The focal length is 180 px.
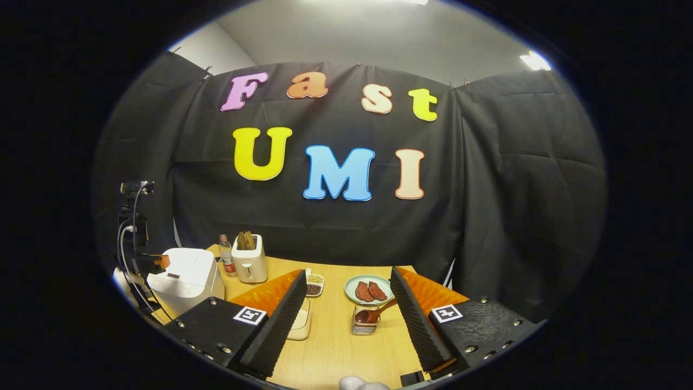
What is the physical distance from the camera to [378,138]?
869 mm

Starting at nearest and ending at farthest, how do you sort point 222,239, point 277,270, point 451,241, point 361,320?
point 361,320, point 222,239, point 277,270, point 451,241

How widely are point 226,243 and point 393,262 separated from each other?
34.61 inches

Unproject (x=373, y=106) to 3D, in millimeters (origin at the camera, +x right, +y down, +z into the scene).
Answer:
(140, -579, 846)

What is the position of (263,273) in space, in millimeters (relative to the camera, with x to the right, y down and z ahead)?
(-337, 338, 584)

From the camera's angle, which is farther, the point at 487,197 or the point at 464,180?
the point at 464,180

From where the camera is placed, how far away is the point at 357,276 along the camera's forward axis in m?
0.681

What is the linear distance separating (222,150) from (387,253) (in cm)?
114.7

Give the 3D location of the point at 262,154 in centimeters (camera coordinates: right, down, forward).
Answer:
(-43.9, -25.7, 80.0)

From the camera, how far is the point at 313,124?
81.8 centimetres

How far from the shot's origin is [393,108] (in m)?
0.858

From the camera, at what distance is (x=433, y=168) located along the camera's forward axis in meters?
0.921

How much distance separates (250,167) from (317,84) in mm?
643

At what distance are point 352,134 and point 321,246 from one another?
69.3 cm

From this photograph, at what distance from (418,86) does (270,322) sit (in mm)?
1315

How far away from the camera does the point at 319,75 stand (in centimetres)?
77.4

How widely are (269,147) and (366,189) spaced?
0.561 metres

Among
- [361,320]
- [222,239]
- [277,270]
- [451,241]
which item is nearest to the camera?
[361,320]

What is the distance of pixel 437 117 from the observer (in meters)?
0.885

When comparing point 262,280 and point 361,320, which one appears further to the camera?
point 262,280

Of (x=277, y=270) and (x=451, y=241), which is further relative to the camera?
(x=451, y=241)

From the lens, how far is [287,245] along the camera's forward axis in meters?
0.885

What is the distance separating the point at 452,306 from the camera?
62 mm
